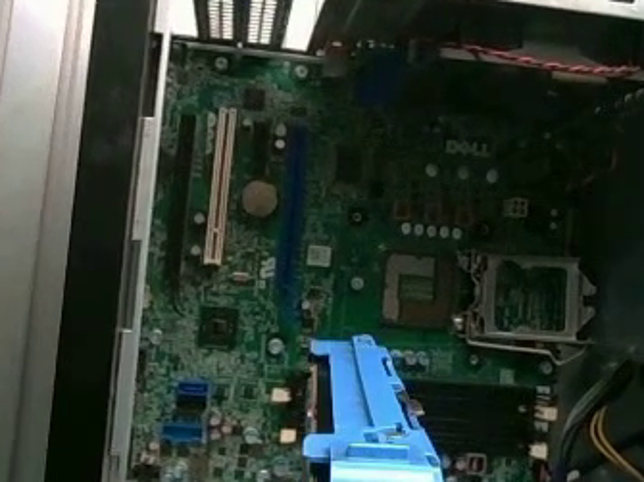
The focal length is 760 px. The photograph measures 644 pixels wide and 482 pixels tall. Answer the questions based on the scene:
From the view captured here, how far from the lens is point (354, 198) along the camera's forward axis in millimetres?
433

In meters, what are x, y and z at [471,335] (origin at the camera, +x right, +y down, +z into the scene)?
(0.085, 0.053, 0.432)

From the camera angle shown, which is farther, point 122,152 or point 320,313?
point 320,313

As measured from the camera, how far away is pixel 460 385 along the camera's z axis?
432mm

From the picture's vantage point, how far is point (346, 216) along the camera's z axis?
431 millimetres

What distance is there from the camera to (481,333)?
1.415 ft

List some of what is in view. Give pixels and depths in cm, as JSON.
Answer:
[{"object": "motherboard", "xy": [335, 227], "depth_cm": 43.1}]

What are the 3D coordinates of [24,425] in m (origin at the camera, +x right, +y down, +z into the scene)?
(-0.167, 0.103, 0.426)

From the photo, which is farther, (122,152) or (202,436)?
(202,436)

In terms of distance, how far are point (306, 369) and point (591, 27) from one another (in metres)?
0.23

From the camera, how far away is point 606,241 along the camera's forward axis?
0.41m

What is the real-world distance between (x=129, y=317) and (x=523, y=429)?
0.26 m

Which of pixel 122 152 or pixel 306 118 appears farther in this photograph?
pixel 306 118

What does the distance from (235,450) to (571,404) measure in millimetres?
198

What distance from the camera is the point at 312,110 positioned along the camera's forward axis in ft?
1.41

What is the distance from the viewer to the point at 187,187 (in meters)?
0.42

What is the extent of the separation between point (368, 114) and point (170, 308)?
156 mm

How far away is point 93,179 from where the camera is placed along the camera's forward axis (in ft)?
0.86
